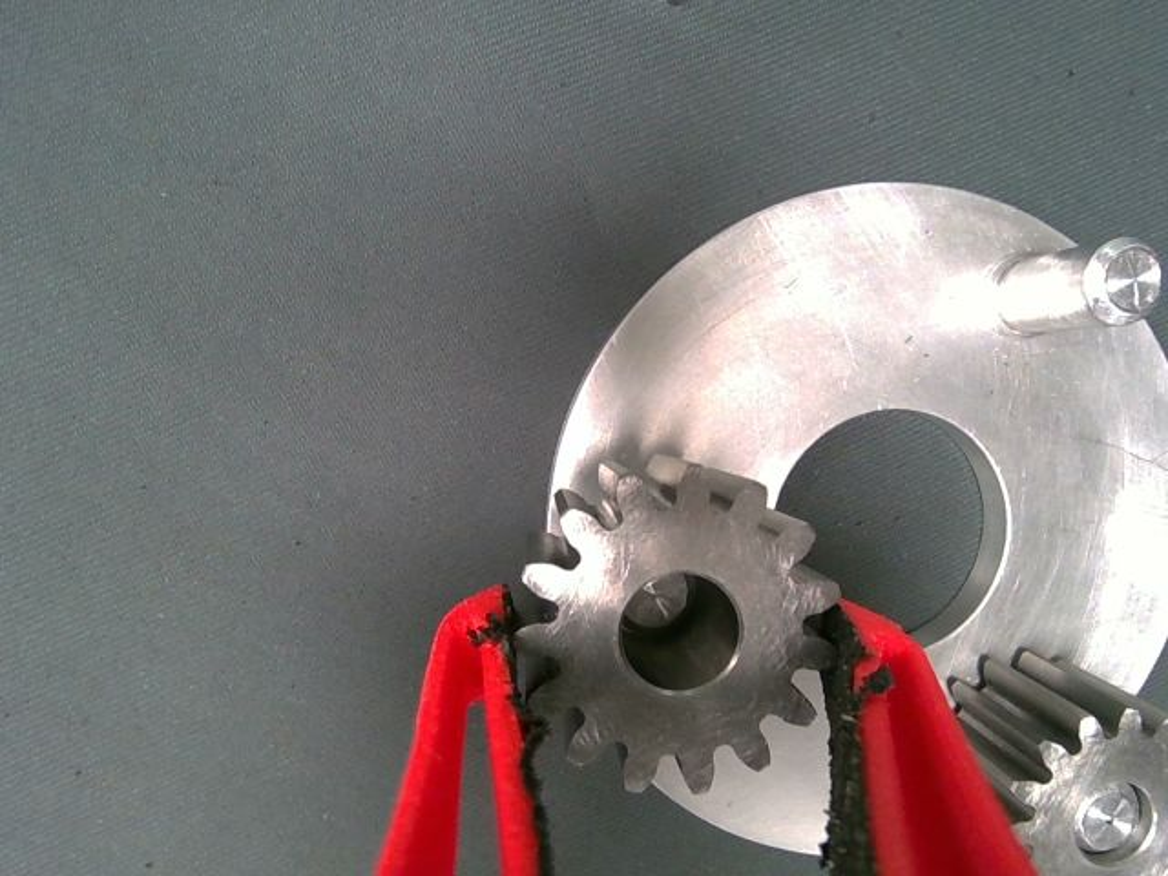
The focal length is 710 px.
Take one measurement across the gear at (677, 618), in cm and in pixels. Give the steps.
Real size ≈ 3.7 cm
Edge pixels: (666, 753), (691, 464)
Size in the image = √((691 - 666)² + (753 - 464)²) = 290 px
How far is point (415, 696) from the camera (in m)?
0.137
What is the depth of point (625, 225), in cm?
13.3
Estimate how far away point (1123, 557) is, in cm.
14.5
